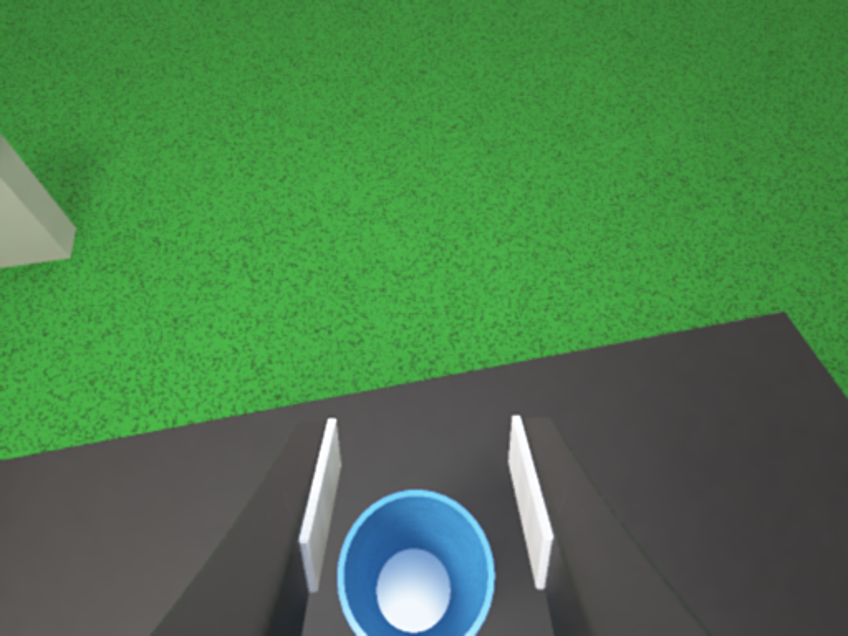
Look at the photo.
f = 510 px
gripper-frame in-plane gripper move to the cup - Left: 0 inches / down: 10 inches
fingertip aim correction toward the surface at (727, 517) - Right: 9 inches / down: 10 inches
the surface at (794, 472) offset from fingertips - Right: 12 inches / down: 9 inches / forward: 9 inches
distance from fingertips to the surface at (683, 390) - 16 inches
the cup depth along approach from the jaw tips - 6 inches
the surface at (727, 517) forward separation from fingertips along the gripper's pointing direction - 7 inches
